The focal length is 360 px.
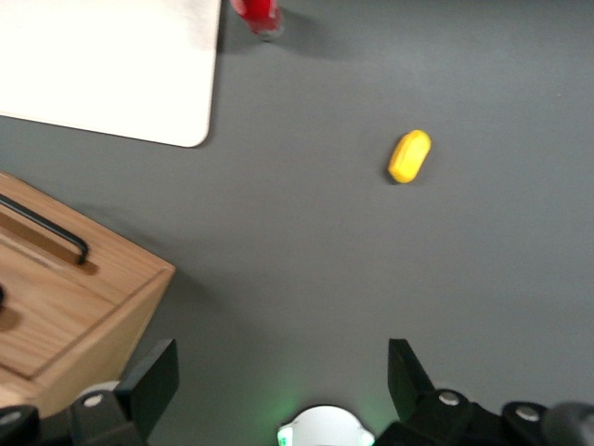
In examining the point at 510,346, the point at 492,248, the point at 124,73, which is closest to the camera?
the point at 124,73

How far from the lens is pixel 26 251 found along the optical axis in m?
0.460

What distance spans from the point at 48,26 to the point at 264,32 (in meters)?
0.336

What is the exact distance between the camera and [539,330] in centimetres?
63.4

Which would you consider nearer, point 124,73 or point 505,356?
point 124,73

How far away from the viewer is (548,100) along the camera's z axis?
1.771ft

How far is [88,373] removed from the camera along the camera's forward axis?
0.445m

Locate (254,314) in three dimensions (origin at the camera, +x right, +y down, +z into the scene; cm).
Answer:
(-8.3, 16.4, 64.3)

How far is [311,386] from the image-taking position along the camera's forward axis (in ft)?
2.219

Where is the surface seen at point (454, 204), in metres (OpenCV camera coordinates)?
(0.250, -0.031, 0.583)

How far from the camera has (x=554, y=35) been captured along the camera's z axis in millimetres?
518

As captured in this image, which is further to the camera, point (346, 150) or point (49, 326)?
point (346, 150)

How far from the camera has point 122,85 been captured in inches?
21.80

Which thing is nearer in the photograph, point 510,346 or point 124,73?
point 124,73

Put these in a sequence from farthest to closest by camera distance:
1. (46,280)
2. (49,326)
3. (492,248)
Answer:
(492,248), (46,280), (49,326)

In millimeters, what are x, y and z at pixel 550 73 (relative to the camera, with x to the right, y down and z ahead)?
(374, -224, 530)

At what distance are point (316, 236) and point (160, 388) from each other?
19.21 inches

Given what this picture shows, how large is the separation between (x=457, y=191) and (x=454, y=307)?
205 mm

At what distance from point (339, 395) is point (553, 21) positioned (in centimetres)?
70.5

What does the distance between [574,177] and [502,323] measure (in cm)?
27.2

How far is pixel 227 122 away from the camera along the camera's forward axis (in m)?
0.564

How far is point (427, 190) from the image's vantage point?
579 millimetres

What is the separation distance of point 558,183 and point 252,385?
63.8 centimetres
